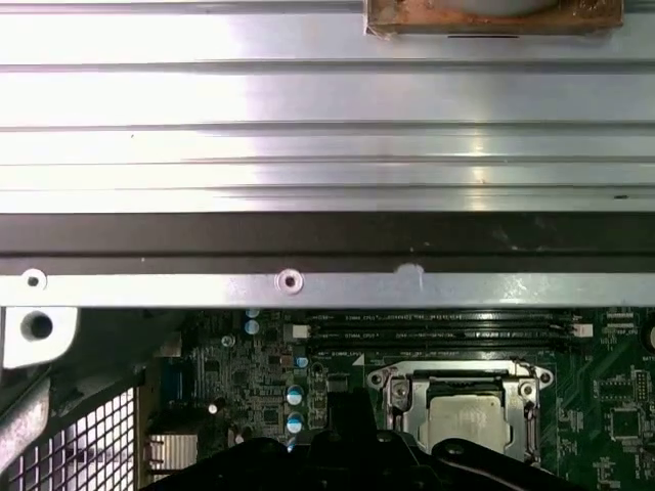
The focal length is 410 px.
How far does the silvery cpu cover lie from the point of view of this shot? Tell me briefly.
21.5 cm or so.
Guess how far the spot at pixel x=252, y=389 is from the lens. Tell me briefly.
22.4 cm from the camera.
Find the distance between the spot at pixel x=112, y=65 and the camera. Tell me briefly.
25.4 cm or so.
